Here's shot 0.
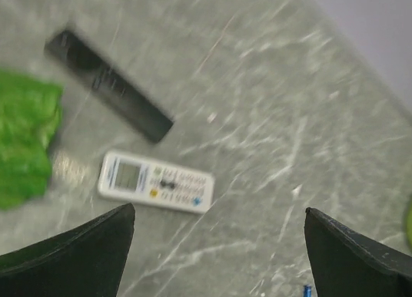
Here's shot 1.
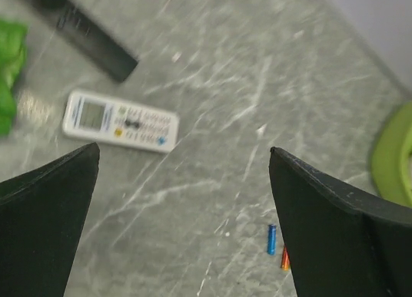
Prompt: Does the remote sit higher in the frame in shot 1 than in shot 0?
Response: yes

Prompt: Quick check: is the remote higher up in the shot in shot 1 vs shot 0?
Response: yes

